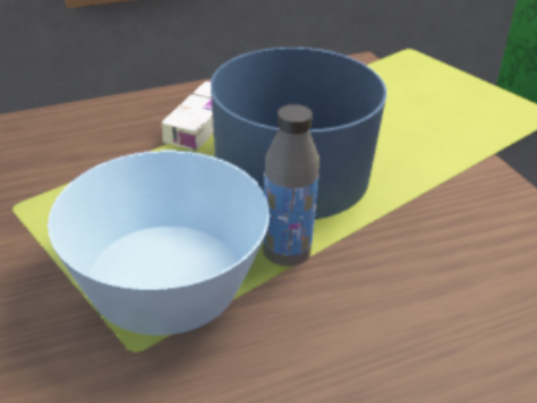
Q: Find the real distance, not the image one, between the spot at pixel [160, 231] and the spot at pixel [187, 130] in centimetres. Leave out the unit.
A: 16.6
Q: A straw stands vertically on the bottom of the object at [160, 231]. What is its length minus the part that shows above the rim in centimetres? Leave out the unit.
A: 7.8
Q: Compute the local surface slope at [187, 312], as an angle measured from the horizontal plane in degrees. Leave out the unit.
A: 71
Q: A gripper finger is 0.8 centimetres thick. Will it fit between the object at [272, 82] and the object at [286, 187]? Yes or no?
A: yes
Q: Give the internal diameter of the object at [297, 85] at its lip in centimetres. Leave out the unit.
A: 18.5
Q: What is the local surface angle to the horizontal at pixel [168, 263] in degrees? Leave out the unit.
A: 0
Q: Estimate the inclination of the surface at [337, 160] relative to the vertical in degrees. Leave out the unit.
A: 3
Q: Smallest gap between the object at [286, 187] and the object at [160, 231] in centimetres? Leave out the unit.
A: 0.5
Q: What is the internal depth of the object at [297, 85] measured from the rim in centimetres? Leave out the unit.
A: 11.3
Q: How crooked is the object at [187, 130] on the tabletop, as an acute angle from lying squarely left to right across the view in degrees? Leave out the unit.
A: 67
